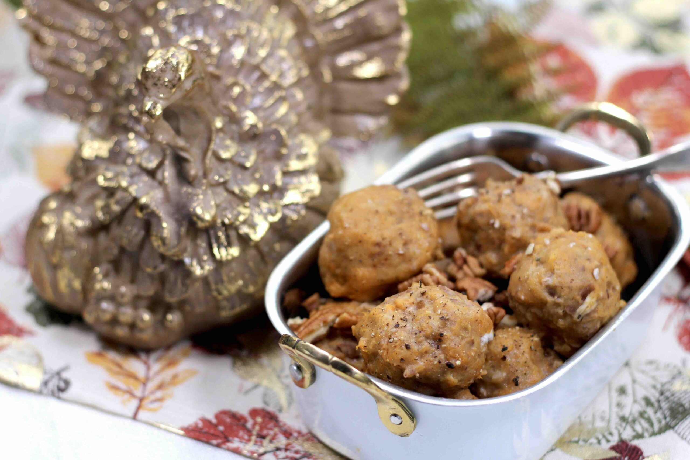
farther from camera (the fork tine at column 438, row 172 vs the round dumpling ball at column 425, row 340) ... fork tine
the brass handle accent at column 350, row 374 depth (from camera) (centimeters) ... 28.2
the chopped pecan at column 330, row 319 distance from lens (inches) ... 12.4
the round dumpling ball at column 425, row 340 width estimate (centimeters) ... 3.8
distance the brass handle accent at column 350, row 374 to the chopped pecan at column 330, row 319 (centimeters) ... 3.6
